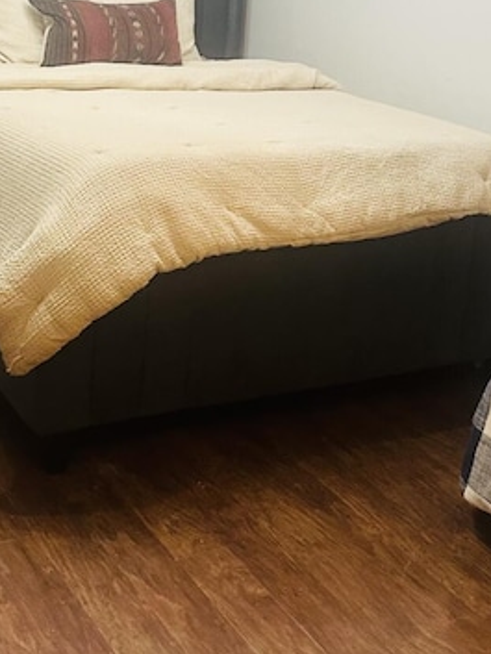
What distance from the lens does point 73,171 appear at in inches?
91.0

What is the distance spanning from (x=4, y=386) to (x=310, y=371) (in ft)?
2.45

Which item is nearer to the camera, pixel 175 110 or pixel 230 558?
pixel 230 558

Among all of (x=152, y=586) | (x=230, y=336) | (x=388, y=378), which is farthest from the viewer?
(x=388, y=378)

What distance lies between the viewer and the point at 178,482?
2.52 metres

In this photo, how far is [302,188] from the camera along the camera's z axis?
2.55 meters

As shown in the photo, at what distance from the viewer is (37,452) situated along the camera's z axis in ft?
8.41

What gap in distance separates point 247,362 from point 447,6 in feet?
5.39

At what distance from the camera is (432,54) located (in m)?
3.65

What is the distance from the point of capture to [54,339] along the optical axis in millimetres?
2273

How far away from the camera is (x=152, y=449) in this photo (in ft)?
8.74

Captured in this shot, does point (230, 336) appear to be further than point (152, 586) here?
Yes

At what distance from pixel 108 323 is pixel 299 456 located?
613 mm

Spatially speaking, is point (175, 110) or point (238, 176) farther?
point (175, 110)

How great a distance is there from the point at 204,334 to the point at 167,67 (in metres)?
1.37

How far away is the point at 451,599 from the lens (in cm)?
219

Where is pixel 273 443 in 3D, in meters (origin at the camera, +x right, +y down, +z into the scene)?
(0.07, 0.28, 2.74)

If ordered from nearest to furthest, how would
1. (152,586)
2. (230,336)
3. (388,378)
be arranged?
(152,586) → (230,336) → (388,378)

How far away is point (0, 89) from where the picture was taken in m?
3.03

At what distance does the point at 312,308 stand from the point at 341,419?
1.24 feet

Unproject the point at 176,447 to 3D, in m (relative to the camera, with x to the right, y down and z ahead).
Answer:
(-0.17, 0.28, 2.68)

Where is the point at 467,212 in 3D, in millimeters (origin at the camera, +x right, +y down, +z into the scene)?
(585, -303, 2808)

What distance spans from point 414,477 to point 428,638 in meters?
0.60
